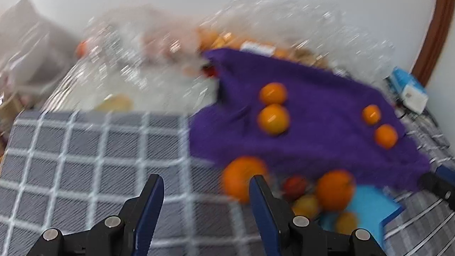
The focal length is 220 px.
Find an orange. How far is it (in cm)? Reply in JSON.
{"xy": [238, 173], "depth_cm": 17.8}
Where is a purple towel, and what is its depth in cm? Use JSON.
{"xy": [326, 136], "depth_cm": 25.8}
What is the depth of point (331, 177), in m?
0.180
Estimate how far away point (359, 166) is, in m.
0.190
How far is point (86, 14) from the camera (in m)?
0.401
